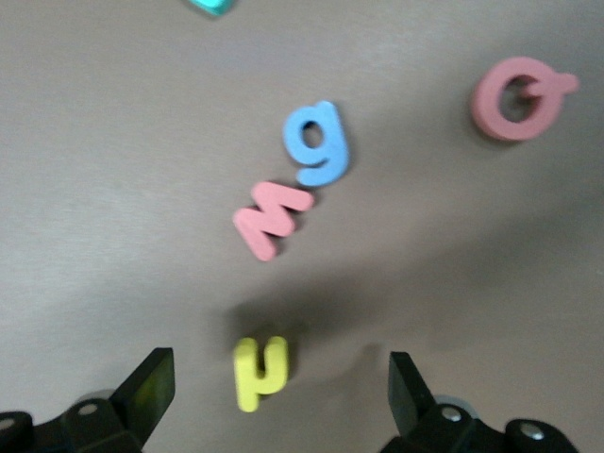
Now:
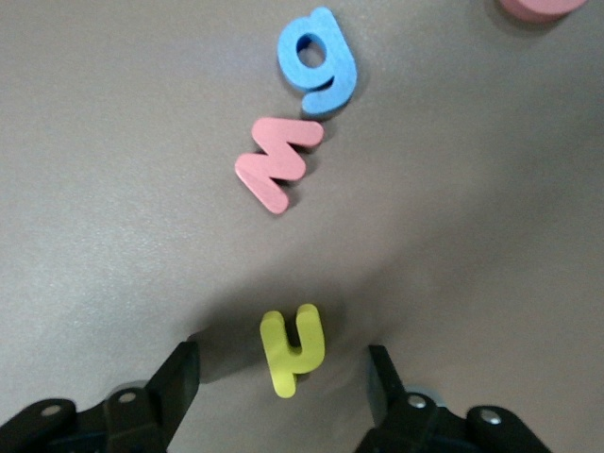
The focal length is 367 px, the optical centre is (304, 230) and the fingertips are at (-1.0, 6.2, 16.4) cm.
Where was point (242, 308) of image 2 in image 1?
[222, 330]
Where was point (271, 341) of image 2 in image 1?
[240, 364]
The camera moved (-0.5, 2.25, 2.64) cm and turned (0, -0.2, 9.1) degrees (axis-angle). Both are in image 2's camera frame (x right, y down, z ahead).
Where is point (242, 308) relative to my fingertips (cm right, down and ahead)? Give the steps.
Match in image 1: (222, 330)
Lens distortion: small
With the camera's turn undone = (222, 330) rotated by (0, 0.2, -9.1) degrees = (240, 342)
Disparity in y = 342 - 308 = 34 px
Pixels from centre = 342 - 230 = 112 px
Depth = (focal length × move down - pixels from centre × move ahead) / disparity = (367 × 2.25 - 112 × 2.64) / 34 = (825.75 - 295.68) / 34 = 530.07 / 34 = 15.6 cm
Right of the camera = (x - centre x) × depth / focal length = (242 - 304) × 15.6 / 367 = -2.6 cm
Down from the camera = (y - centre y) × depth / focal length = (308 - 230) × 15.6 / 367 = 3.3 cm
From the fingertips = (right, down, depth) - fingertips = (-2.6, 3.3, 15.6) - (-1.0, 6.2, 16.4) = (-1.6, -2.9, -0.8) cm
Between the fingers? no
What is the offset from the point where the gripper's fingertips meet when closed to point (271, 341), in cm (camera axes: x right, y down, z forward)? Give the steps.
Match in image 1: (240, 364)
Lens distortion: small
With the camera's turn undone = (240, 364) rotated by (0, 0.2, -9.1) degrees = (263, 372)
Disparity in y = 372 - 341 = 31 px
Pixels from centre = 372 - 230 = 142 px
Depth = (focal length × move down - pixels from centre × move ahead) / disparity = (367 × 2.25 - 142 × 2.64) / 31 = (825.75 - 374.88) / 31 = 450.87 / 31 = 14.5 cm
Right of the camera = (x - centre x) × depth / focal length = (271 - 304) × 14.5 / 367 = -1.3 cm
Down from the camera = (y - centre y) × depth / focal length = (341 - 230) × 14.5 / 367 = 4.4 cm
From the fingertips = (right, down, depth) - fingertips = (-1.3, 4.4, 14.5) - (-1.0, 6.2, 16.4) = (-0.3, -1.8, -1.9) cm
Between the fingers? no
